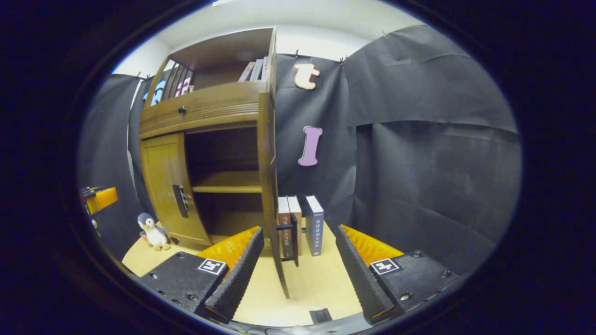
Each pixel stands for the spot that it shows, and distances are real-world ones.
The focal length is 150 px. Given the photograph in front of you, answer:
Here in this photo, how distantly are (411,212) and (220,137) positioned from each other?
41.82 inches

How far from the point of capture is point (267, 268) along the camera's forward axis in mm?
471

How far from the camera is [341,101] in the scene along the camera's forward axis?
97.6 cm

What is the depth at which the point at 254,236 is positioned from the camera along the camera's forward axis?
126mm

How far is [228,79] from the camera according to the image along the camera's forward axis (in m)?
0.640

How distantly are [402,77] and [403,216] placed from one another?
767 mm

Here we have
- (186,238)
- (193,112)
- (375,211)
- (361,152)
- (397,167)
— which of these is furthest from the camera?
(361,152)

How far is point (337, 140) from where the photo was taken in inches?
40.47

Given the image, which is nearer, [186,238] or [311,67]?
[186,238]

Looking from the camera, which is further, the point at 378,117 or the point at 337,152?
the point at 337,152

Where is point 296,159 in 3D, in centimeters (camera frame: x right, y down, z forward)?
(-1.3, -9.0, 99.4)

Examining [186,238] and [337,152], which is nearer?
[186,238]

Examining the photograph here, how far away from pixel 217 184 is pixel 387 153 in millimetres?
788

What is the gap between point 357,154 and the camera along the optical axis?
40.37 inches

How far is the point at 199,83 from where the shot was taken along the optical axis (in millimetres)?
602

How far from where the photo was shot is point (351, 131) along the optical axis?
102.9 cm

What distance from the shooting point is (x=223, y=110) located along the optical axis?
0.360m

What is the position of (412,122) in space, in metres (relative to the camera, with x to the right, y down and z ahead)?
(0.506, -0.246, 0.480)

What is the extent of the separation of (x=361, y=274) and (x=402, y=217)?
70.9cm

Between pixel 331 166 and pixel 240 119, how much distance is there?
0.806m

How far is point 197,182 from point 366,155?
963 millimetres

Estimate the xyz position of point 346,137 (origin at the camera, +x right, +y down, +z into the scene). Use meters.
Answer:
(0.355, -0.279, 1.034)

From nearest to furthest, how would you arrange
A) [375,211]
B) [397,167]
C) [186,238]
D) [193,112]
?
1. [193,112]
2. [186,238]
3. [397,167]
4. [375,211]
